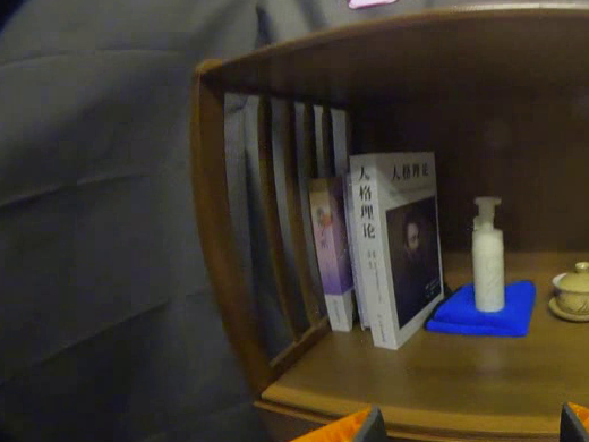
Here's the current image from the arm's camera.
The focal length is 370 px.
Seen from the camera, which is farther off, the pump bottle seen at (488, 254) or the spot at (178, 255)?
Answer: The spot at (178, 255).
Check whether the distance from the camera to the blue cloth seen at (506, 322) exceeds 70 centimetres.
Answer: No.
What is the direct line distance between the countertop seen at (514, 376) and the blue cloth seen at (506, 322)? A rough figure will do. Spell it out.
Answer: Eleven centimetres.
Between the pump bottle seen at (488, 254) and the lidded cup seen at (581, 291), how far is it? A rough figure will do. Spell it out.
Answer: Fourteen centimetres.
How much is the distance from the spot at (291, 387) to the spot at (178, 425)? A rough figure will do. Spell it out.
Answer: Seventy-four centimetres.
